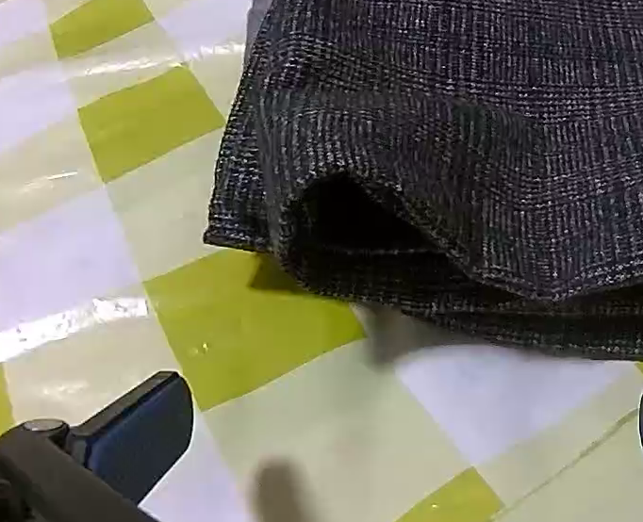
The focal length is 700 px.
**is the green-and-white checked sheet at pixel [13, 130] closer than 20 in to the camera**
yes

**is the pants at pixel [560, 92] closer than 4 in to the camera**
no

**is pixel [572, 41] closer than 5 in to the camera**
no

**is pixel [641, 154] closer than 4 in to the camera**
no

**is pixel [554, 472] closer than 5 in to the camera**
no

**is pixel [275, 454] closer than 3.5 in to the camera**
no

